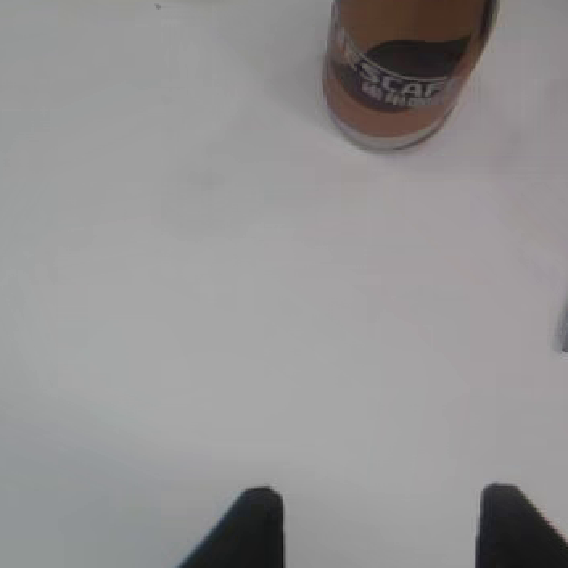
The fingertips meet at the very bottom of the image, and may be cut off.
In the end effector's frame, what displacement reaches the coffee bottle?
Right by 10 mm; up by 70 mm; forward by 177 mm.

